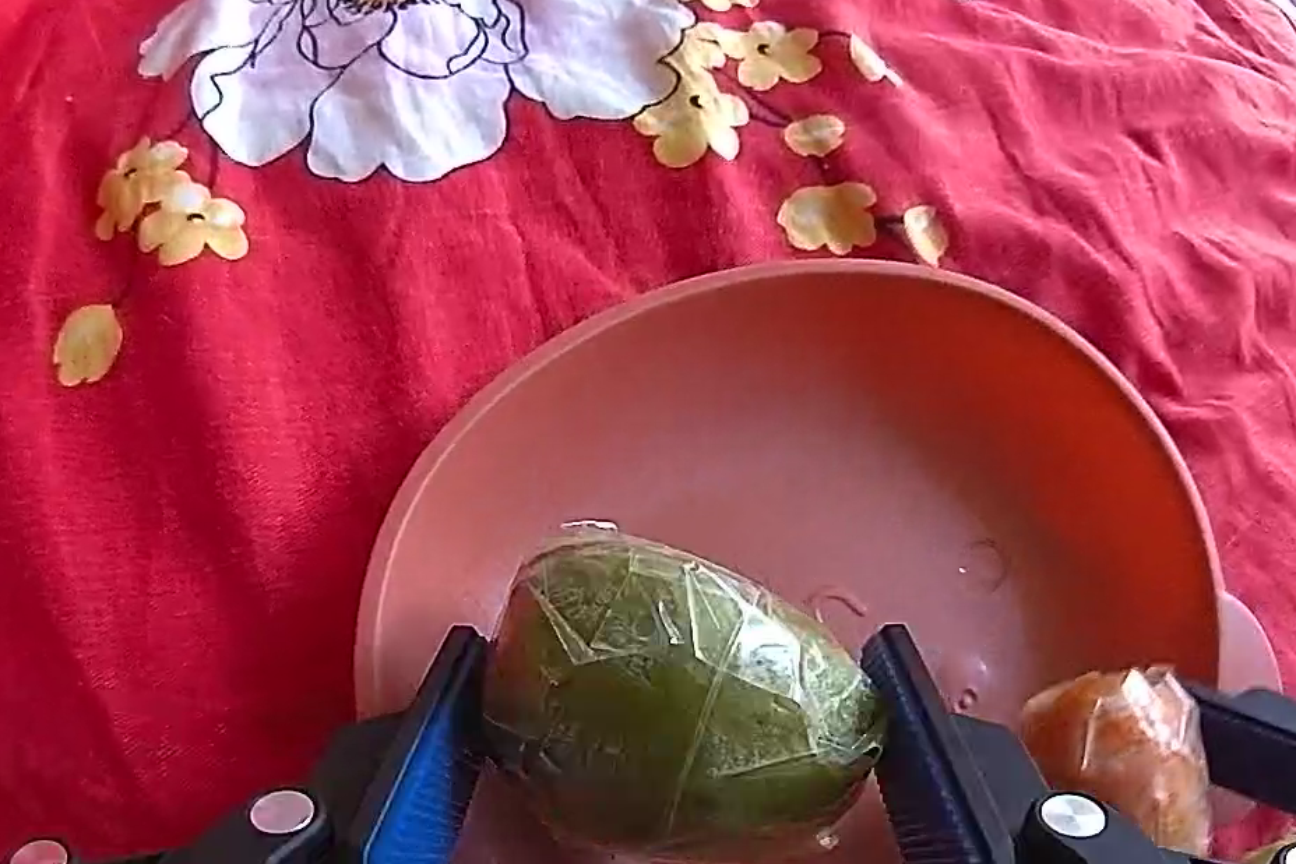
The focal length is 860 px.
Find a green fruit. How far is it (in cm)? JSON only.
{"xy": [661, 706], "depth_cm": 9.2}
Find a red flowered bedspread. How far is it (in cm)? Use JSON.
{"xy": [71, 158], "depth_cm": 15.9}
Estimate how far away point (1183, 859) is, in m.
0.071
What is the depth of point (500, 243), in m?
0.171
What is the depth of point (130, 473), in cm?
12.8
